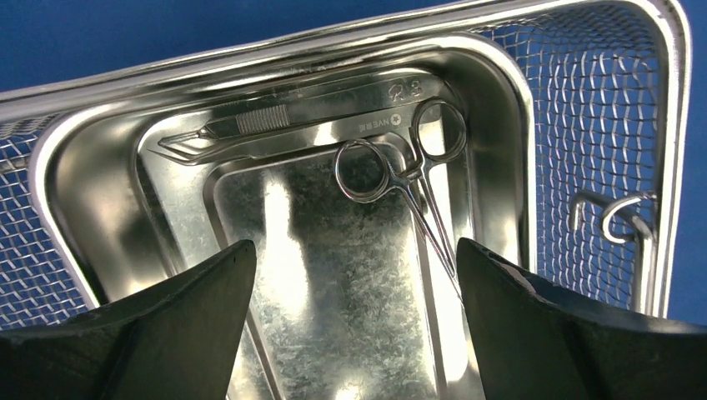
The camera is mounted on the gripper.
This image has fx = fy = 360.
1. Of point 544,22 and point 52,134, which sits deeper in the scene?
point 544,22
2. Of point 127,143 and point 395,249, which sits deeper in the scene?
point 395,249
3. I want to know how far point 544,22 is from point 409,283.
about 12.6 cm
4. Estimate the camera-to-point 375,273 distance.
about 18.0 cm
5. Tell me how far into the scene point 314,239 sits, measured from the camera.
about 17.0 cm
